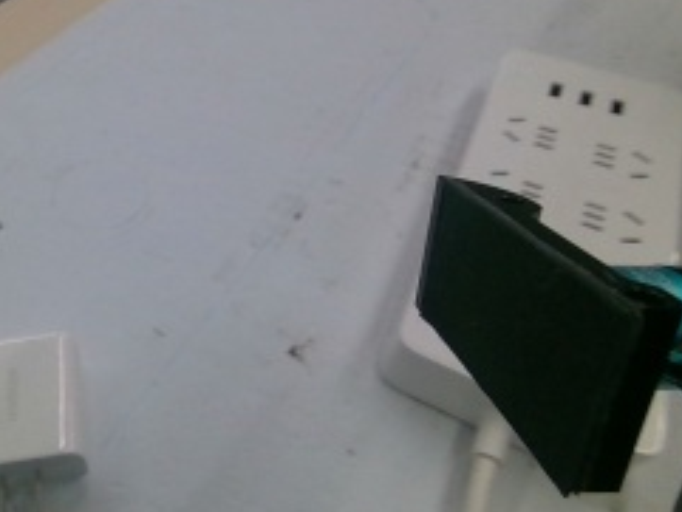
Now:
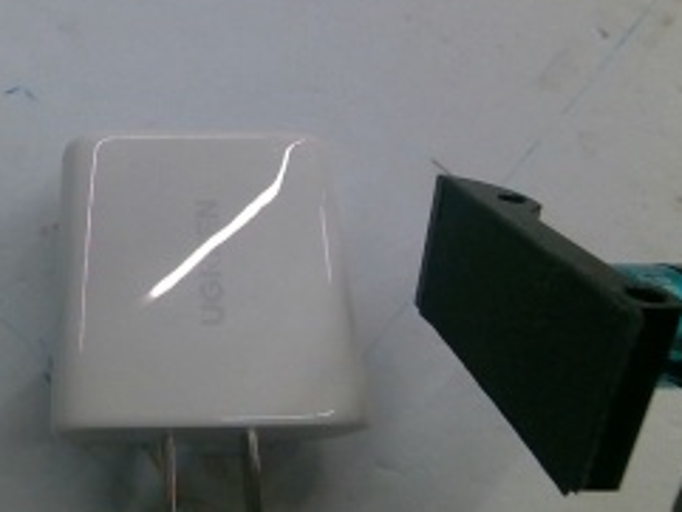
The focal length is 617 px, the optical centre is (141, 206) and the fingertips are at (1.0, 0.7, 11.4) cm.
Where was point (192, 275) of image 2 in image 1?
[5, 402]
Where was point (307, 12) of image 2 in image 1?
[93, 258]
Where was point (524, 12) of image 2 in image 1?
[210, 239]
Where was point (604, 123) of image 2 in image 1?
[246, 295]
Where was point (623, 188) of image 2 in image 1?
[252, 328]
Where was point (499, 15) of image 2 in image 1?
[196, 243]
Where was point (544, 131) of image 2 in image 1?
[214, 304]
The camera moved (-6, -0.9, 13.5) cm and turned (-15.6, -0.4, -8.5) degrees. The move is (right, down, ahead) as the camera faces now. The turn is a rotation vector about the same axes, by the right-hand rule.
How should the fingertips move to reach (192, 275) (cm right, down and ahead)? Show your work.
In image 1: (5, 402)
Lens distortion: small
With the camera's turn undone = (5, 402) rotated by (15.6, 0.4, 8.5) degrees = (1, 208)
Disparity in x = 1 - 192 = -191 px
Pixels from centre = 1 - 141 = -140 px
Depth = (focal length * move right - pixels from centre * move ahead) / disparity = (617 * (-6) - (-140) * 13.5) / (-191) = (-3702 - (-1890)) / (-191) = -1812 / (-191) = 9.5 cm
Right of the camera = (x - centre x) * depth / focal length = (192 - 141) * 9.5 / 617 = 0.8 cm
Down from the camera = (y - centre y) * depth / focal length = (275 - 206) * 9.5 / 617 = 1.1 cm
From the fingertips = (right, down, depth) - fingertips = (0.8, 1.1, 9.5) - (1.0, 0.7, 11.4) = (-0.2, 0.4, -1.9) cm
Between the fingers? yes
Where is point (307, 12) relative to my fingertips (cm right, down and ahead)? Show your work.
In image 1: (93, 258)
Lens distortion: small
With the camera's turn undone = (93, 258) rotated by (15.6, 0.4, 8.5) degrees = (102, 82)
Disparity in x = 102 - 307 = -205 px
Pixels from centre = 102 - 141 = -39 px
Depth = (focal length * move right - pixels from centre * move ahead) / disparity = (617 * (-6) - (-39) * 13.5) / (-205) = (-3702 - (-526.5)) / (-205) = -3175.5 / (-205) = 15.5 cm
Right of the camera = (x - centre x) * depth / focal length = (307 - 141) * 15.5 / 617 = 4.2 cm
Down from the camera = (y - centre y) * depth / focal length = (12 - 206) * 15.5 / 617 = -4.9 cm
From the fingertips = (right, down, depth) - fingertips = (4.2, -4.9, 15.5) - (1.0, 0.7, 11.4) = (3.2, -5.6, 4.1) cm
Between the fingers? no
